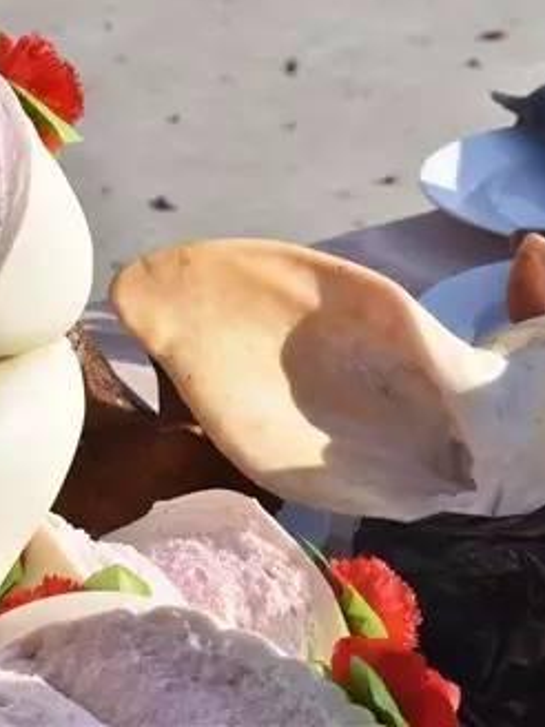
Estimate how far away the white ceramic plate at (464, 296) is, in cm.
189.4
